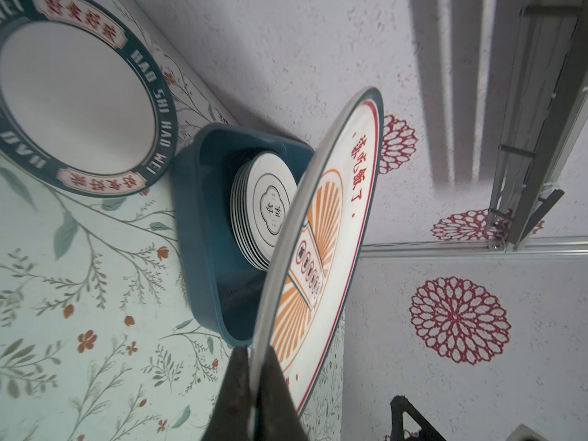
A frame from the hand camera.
Quick one: the spot at pixel <380, 225> nearer the lens than the spot at pixel <86, 61>? (yes/no)
no
Which is further into the scene, the spot at pixel <74, 47> or the spot at pixel <437, 228>?
the spot at pixel <437, 228>
Find the distance between the lettered plate at <61, 96> and the spot at pixel <380, 225>. Answer in meters.
0.756 m
Of the two, the spot at pixel <410, 327> and the lettered plate at <61, 96>, which one is farther back?
the spot at pixel <410, 327>
Need to know the nearer one: the spot at pixel <292, 341> or the spot at pixel <377, 52>.
the spot at pixel <292, 341>
I want to know how far the spot at pixel <292, 341> is from the spot at pixel <74, 47>. Answer in meters.
0.311 m
What is the Euclidean distance between the spot at pixel <86, 61> and the spot at pixel <377, 52> (meters)?
0.346 m
